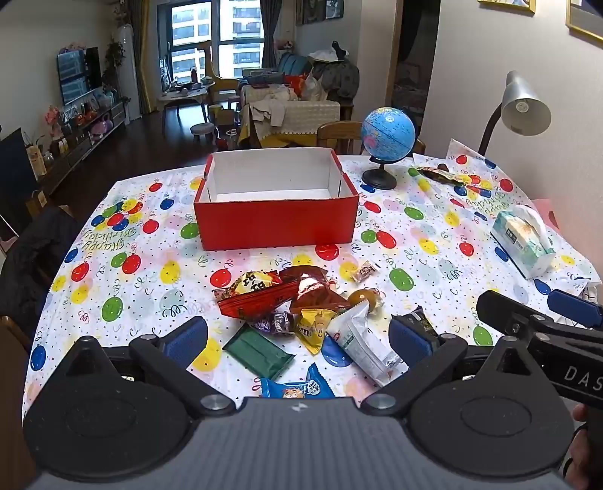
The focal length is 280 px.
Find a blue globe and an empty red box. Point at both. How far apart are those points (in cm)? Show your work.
Blue globe: pixel (388, 132), depth ≈ 57.9 cm
Empty red box: pixel (277, 222), depth ≈ 47.2 cm
Gap across the image ≈ 32.7 cm
Depth gap = 57.9 - 47.2 = 10.7 cm
Total distance = sqrt(gap across the image^2 + depth gap^2) = sqrt(32.7^2 + 10.7^2) = 34.4 cm
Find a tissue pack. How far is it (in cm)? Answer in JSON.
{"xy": [524, 241], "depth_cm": 45.8}
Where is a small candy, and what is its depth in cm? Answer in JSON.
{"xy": [364, 271], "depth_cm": 45.9}
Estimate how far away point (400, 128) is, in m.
0.575
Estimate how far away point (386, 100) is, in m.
2.090
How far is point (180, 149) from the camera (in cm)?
270.2
